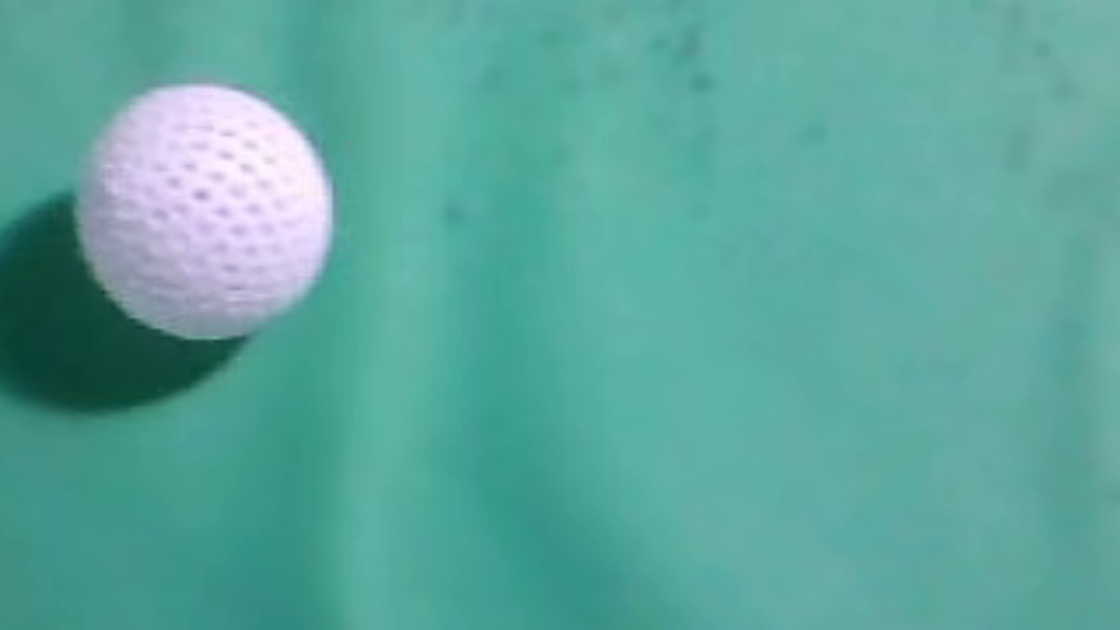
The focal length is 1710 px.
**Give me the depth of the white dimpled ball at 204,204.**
25.2 centimeters

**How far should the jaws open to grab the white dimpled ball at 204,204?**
3.8 centimeters

